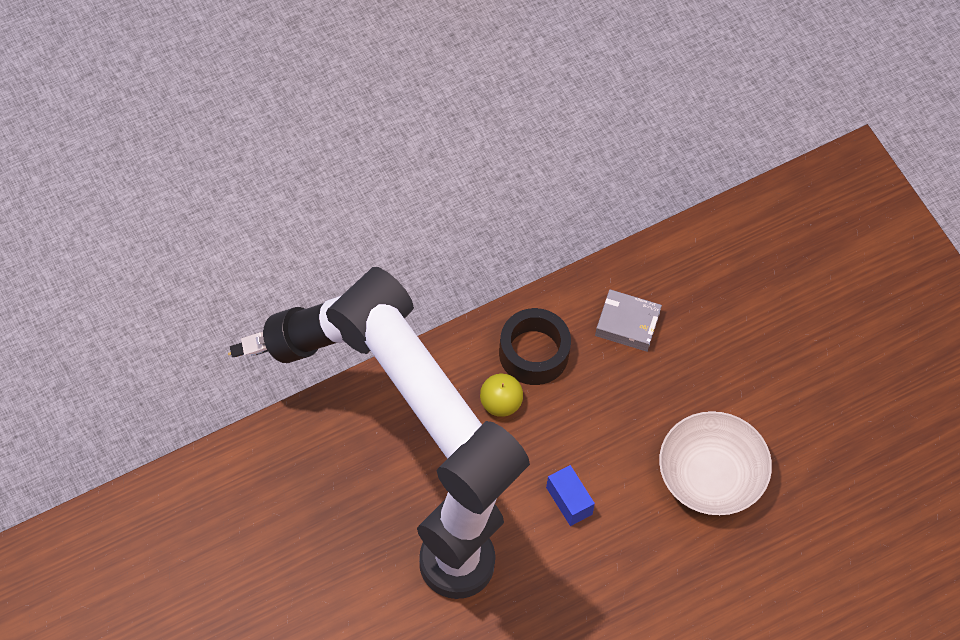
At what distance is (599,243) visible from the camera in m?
4.992

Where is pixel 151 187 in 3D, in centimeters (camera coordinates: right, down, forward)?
(-65.2, -26.3, 500.6)

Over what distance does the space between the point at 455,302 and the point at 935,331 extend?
4.132 feet

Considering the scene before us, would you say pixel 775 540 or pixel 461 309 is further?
pixel 461 309

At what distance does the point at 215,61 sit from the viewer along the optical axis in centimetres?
514.4

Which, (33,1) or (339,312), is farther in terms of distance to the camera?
(33,1)

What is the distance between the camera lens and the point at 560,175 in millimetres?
5058

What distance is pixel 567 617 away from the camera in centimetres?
367.5

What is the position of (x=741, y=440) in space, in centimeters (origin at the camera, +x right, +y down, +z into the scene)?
(39.3, 18.1, 379.2)

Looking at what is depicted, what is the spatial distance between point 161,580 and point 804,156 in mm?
1231

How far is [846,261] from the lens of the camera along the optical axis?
396.1 cm

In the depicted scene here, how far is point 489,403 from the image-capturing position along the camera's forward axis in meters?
3.775

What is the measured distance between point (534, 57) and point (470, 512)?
1945 millimetres

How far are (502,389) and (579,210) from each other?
1.306 metres

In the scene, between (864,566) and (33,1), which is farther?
(33,1)

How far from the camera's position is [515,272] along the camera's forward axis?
495.5 centimetres

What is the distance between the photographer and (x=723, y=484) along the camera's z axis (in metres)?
3.776
